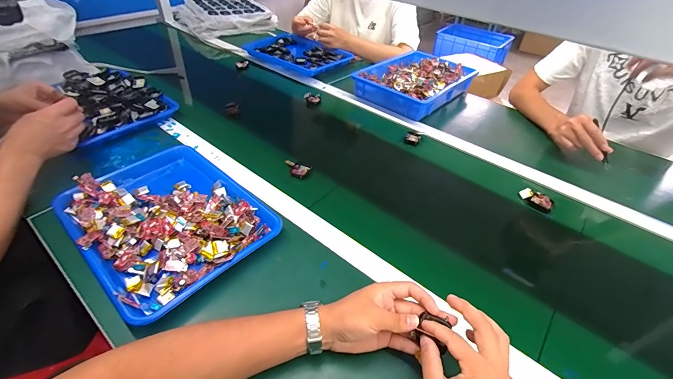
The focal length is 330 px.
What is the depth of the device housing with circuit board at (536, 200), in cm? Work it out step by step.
Opposite edges: (519, 191), (553, 208)
Physical span ~ 7.8 cm
Span in the image = sqrt((553 - 519)**2 + (208 - 191)**2) = 38 px
Distance from the camera = focal length * physical span / span in the image = 330 * 7.8 / 38 = 67.7 cm
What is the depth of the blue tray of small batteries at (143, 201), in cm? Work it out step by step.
Opposite edges: (117, 311), (272, 210)
Physical span ~ 32.1 cm
Span in the image = sqrt((272 - 117)**2 + (311 - 210)**2) = 185 px
Distance from the camera = focal length * physical span / span in the image = 330 * 32.1 / 185 = 57.3 cm
